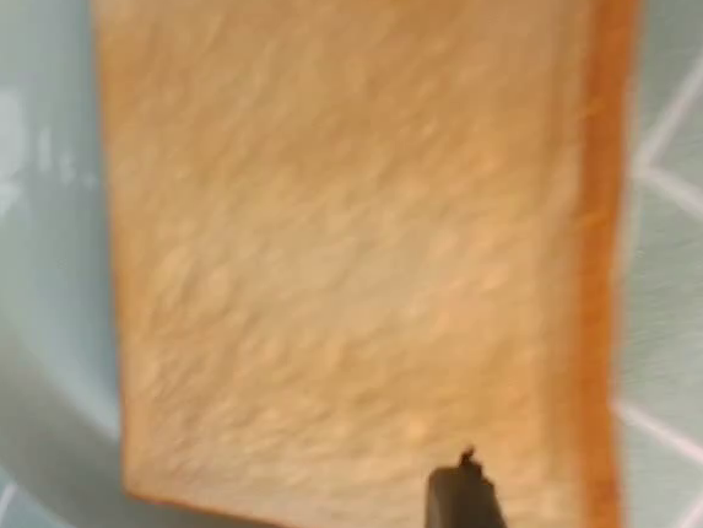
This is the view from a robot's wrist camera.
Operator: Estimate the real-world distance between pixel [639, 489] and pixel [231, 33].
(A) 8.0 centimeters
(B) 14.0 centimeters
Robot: B
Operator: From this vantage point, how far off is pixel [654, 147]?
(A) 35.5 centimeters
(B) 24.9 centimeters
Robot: B
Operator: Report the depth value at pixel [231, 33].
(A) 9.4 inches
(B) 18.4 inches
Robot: A
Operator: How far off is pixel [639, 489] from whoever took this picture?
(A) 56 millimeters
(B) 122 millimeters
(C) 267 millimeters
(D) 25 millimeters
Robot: C
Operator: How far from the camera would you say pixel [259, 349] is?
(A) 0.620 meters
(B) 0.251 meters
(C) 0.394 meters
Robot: B
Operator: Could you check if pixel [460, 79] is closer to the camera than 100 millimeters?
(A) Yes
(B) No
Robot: B
